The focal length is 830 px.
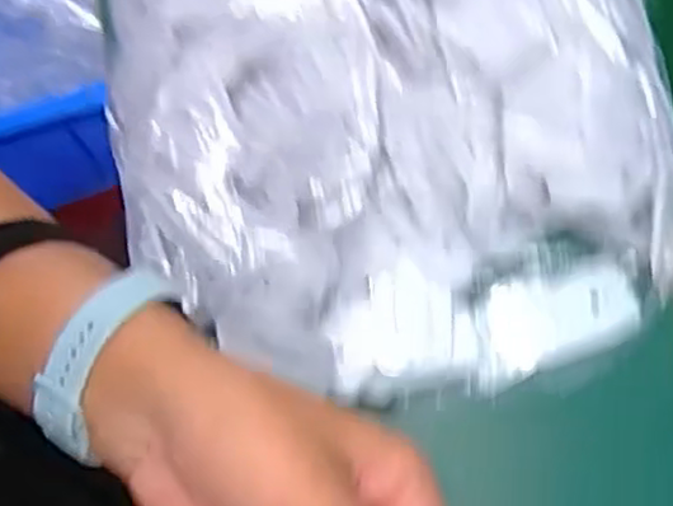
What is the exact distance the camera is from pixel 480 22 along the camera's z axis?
0.480 m

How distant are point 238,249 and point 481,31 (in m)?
0.186

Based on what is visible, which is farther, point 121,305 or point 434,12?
point 434,12

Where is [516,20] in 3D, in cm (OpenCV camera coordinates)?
(10.4, -13.2, 47.6)

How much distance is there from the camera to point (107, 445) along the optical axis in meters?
0.306

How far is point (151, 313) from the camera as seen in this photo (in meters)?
0.312

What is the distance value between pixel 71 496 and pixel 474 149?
11.29 inches

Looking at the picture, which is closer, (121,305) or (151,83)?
(121,305)

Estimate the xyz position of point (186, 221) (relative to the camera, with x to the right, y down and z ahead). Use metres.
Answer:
(-0.081, -0.016, 0.474)

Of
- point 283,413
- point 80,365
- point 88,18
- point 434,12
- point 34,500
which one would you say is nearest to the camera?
point 283,413

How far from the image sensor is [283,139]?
1.563 ft

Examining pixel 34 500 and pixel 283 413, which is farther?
pixel 34 500

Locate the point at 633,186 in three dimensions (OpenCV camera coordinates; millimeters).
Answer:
(169, -38, 458)

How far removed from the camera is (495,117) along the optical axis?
47.0 cm

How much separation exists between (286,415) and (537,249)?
10.21 inches

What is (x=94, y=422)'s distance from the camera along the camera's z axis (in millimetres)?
306

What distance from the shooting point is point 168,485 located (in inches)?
11.49

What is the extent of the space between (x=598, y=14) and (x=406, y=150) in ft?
0.444

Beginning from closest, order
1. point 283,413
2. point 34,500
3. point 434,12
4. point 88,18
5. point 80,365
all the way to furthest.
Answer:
point 283,413
point 80,365
point 34,500
point 434,12
point 88,18

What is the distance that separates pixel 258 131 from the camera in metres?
0.484

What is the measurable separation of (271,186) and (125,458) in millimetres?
209

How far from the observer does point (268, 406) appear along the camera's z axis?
0.918 ft

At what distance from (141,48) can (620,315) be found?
328mm
